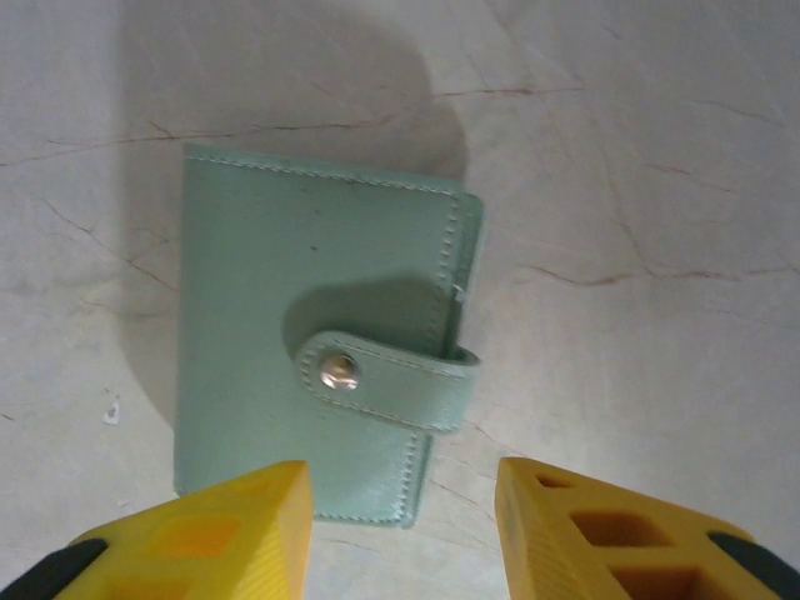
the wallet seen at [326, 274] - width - 7.7 centimetres
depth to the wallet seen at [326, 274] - 12.6 centimetres
